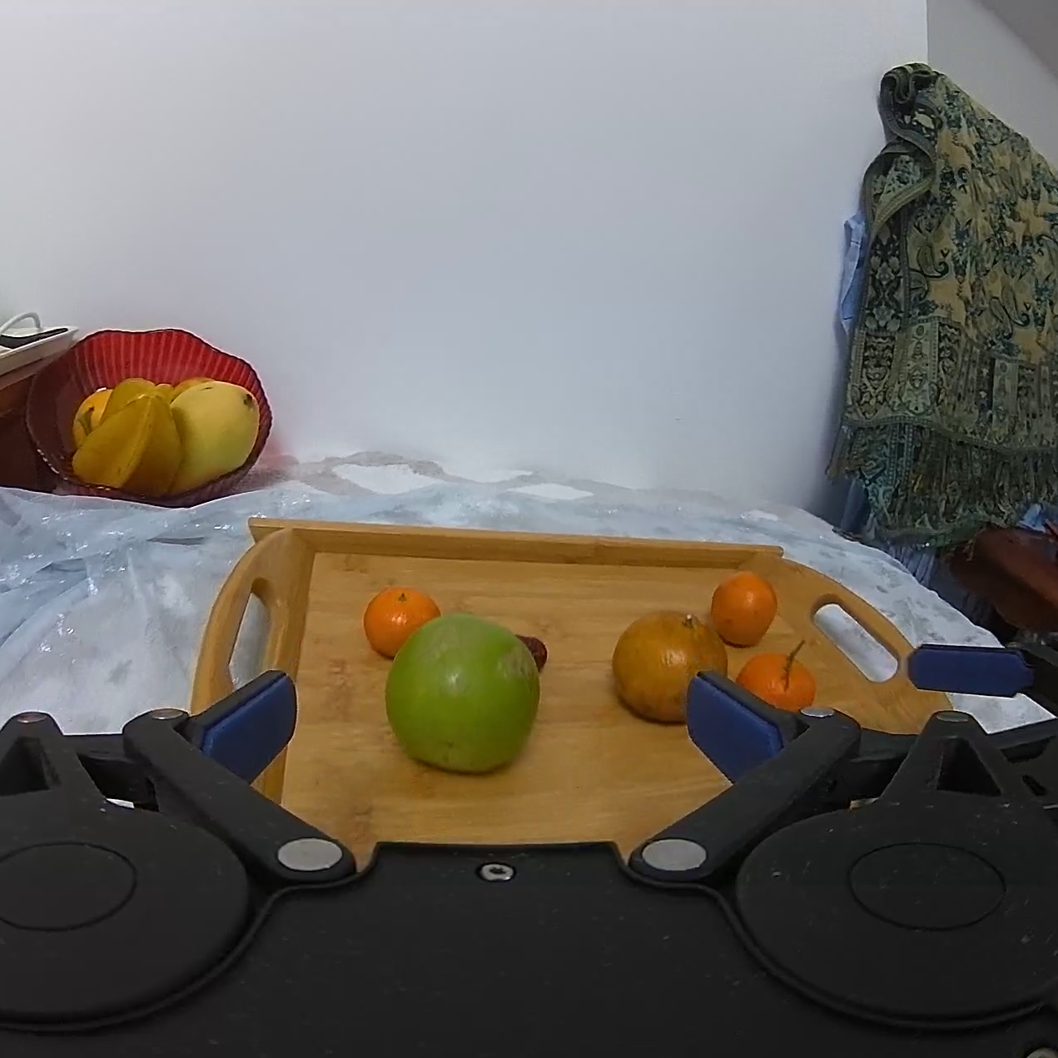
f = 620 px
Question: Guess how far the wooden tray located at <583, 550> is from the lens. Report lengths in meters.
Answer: 0.412 m

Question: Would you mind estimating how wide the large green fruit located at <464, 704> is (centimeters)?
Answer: 5.6 cm

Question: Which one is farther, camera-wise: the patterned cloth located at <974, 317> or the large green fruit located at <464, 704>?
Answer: the patterned cloth

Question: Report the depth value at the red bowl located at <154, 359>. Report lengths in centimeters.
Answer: 51.7 cm

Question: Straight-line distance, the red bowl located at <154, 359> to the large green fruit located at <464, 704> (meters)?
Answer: 0.495 m

